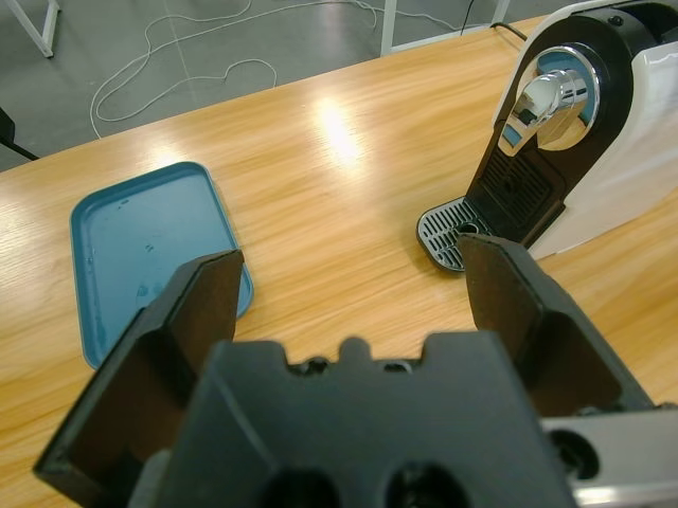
What's the camera depth reading for the point at <72, 22> (millimetres)? ~2040 mm
Estimate the distance from the camera to the desk at <339, 212>. Report lengths in millimetres. ~382 mm
Give the depth of the teal tray at <132, 255> relative to the camera. Report lengths in millimetres. ~359 mm
Less than 850 mm from the camera: is that where the point at <393, 194> is? yes
Which would the camera see as farther away: the point at <461, 25> or the point at <607, 21>? the point at <461, 25>
Let me check the distance from the teal tray at <132, 255> to the point at <393, 194>. Report lengths in millimetres. ~315 mm
What distance separates the point at <461, 25> from the desk at <339, 212> (millimetres)? ~2163 mm
